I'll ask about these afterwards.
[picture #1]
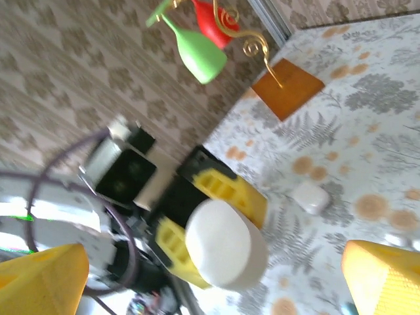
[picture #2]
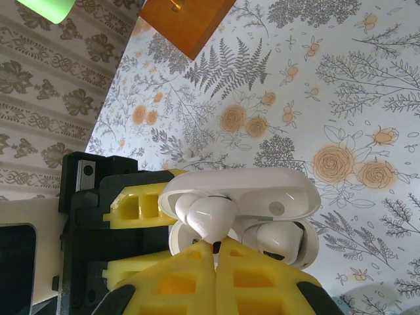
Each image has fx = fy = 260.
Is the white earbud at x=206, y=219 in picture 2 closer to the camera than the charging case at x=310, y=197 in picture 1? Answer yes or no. Yes.
